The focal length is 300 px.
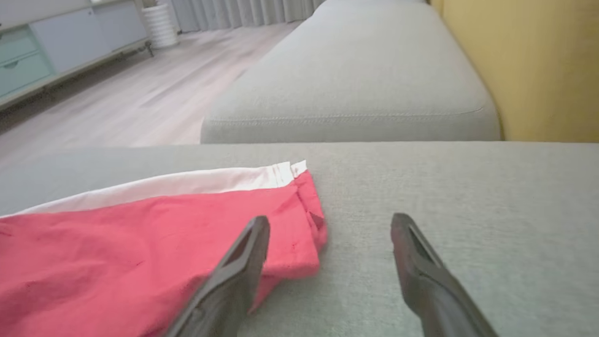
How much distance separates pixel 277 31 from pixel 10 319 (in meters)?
3.341

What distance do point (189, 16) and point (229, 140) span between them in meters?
3.921

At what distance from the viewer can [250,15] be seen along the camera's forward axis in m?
3.684

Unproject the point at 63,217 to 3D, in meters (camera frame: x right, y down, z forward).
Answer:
(-0.187, 0.039, 0.249)

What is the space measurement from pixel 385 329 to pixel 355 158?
0.644 ft

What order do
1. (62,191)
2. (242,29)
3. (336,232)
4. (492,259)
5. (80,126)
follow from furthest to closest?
(242,29)
(80,126)
(62,191)
(336,232)
(492,259)

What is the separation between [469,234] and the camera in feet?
0.656

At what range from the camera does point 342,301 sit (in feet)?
0.573

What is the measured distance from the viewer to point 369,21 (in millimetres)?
1005

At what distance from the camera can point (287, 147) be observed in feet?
1.258

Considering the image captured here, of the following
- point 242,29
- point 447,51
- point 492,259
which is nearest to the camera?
point 492,259

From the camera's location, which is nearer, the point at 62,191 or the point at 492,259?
the point at 492,259

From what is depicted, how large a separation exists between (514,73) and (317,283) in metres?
0.488

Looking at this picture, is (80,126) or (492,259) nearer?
(492,259)

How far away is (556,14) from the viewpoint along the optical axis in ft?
1.195

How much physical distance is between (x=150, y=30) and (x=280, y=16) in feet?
4.477

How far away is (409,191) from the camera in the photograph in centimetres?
25.3

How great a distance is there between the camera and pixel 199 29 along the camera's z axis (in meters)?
3.935

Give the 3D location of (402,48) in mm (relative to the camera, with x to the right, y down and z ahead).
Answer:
(237, -273, 700)

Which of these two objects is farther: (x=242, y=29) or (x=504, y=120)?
(x=242, y=29)

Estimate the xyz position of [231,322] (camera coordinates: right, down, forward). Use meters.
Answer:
(-0.017, 0.038, 0.073)

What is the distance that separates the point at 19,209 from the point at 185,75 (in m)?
2.107

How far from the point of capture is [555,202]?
21.4 centimetres
